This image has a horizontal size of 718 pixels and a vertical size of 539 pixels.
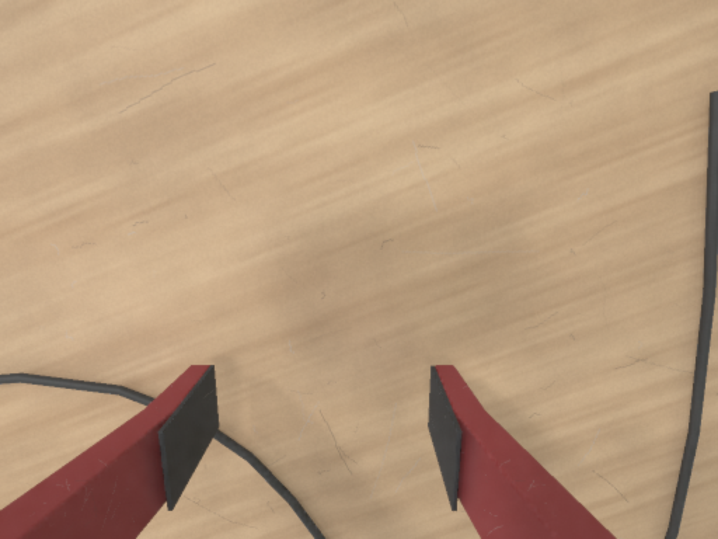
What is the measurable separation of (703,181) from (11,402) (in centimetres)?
23.5

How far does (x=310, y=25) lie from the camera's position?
0.361 feet

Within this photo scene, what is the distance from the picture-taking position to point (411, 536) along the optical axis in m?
0.149

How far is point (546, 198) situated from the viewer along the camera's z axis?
12.1cm

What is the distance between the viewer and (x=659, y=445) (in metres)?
0.141

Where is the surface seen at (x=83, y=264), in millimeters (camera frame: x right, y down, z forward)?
(-87, -2, 125)

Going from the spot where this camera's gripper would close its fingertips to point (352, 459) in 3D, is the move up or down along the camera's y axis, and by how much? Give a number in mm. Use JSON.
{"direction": "down", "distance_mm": 30}

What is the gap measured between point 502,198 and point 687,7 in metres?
0.071

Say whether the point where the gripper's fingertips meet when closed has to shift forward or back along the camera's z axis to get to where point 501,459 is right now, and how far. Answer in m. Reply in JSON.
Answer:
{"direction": "back", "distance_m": 0.042}

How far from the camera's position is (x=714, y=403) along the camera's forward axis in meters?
0.138

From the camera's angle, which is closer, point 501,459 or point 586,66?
point 501,459

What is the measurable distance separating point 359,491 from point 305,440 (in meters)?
0.029

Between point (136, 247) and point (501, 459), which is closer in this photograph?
point (501, 459)

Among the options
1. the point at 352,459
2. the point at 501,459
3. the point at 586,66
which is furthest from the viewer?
the point at 352,459

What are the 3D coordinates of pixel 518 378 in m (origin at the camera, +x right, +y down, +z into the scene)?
(0.054, 0.037, 0.135)

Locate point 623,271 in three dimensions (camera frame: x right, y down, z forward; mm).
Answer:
(85, 1, 127)

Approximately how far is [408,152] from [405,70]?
0.88 inches

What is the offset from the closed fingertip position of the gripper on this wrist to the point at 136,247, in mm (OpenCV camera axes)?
(-59, -45, 4)

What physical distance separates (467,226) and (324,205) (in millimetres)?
45

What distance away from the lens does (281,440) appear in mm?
139

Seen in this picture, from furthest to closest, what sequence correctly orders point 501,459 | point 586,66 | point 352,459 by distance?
point 352,459
point 586,66
point 501,459

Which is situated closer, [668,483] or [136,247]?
[136,247]

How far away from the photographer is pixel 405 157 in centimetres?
11.8

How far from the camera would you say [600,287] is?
0.419 feet

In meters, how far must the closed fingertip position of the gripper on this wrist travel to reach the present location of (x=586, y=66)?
0.123

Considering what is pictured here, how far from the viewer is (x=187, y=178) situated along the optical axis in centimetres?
11.9

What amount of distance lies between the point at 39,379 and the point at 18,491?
0.162 feet
